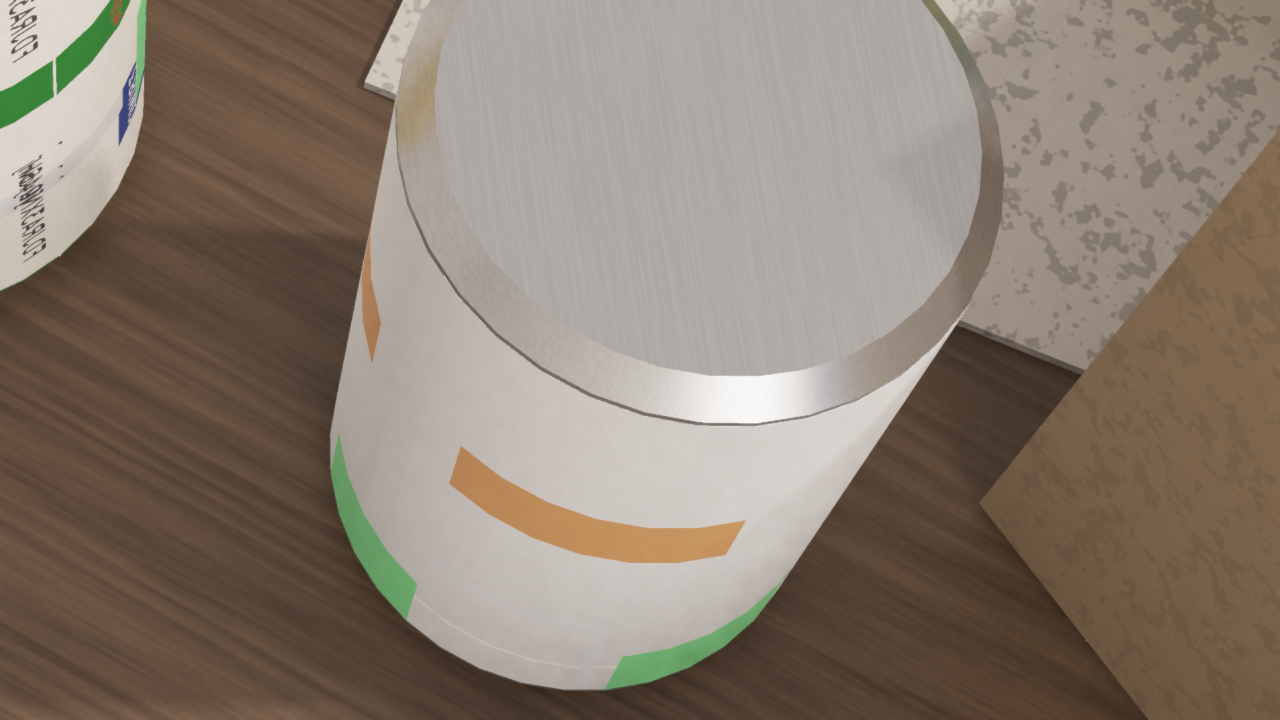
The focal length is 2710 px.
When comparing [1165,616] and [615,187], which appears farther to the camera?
[1165,616]

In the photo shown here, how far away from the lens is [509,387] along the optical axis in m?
0.316

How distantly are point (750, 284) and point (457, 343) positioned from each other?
0.035 metres

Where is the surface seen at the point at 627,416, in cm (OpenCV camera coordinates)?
(-0.1, 0.6, 30.9)

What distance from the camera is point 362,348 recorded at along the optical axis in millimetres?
360

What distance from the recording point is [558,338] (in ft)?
1.004

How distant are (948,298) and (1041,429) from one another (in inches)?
3.38

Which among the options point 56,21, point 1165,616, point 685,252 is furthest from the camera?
point 1165,616

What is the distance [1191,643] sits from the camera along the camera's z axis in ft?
1.293

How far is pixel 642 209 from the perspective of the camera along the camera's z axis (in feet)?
1.028

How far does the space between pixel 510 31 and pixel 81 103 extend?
85 mm

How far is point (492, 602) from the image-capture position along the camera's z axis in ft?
1.225

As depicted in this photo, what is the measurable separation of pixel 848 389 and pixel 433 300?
50 mm

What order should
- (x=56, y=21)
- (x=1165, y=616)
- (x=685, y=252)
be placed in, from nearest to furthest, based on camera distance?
1. (x=685, y=252)
2. (x=56, y=21)
3. (x=1165, y=616)

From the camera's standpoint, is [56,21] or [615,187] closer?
[615,187]

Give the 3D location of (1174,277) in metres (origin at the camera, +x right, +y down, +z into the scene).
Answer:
(0.069, -0.011, 0.351)

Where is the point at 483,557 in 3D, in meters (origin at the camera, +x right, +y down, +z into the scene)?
(-0.021, 0.026, 0.362)

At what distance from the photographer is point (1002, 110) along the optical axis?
0.457 m

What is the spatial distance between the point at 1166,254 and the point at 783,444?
6.06 inches

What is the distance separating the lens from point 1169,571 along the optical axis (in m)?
0.389

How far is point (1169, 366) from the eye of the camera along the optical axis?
0.362 meters

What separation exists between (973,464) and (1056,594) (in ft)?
0.083
